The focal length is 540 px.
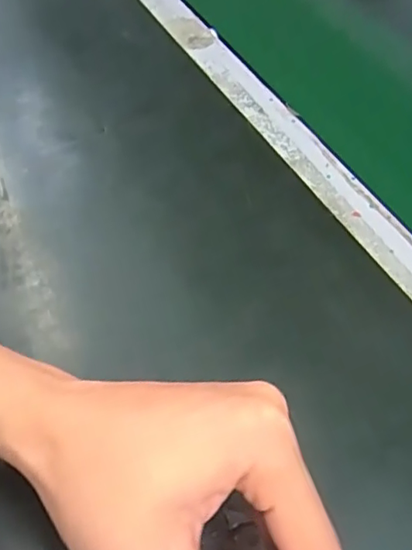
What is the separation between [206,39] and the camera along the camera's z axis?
1.606 feet

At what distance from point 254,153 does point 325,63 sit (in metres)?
0.682

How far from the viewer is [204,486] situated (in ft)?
0.583

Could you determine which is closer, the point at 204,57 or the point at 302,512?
the point at 302,512

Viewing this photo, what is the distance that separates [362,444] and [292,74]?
83.9 cm

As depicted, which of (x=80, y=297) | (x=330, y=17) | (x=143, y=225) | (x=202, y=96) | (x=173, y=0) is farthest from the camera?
(x=330, y=17)

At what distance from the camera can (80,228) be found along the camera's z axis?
0.355 meters

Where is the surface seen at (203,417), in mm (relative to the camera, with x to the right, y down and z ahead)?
(-1, 46, 186)

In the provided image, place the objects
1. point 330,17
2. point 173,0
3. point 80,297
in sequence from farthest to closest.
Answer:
point 330,17
point 173,0
point 80,297

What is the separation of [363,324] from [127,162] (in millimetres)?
189

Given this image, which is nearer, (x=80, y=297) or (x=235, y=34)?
(x=80, y=297)

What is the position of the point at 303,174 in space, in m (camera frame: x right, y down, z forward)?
(0.072, -0.075, 0.403)

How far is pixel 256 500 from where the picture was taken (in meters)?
0.182

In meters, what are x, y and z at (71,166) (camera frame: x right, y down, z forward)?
(-0.098, -0.079, 0.382)

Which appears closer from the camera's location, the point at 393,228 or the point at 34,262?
the point at 34,262

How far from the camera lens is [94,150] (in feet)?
1.293

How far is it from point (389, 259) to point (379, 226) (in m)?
0.026

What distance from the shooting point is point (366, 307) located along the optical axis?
0.344m

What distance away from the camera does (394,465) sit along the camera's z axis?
0.289 m

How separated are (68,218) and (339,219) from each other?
18.6 cm

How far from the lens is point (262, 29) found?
922 mm

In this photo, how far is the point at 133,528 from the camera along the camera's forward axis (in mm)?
169

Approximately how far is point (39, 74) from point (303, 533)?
39.6cm
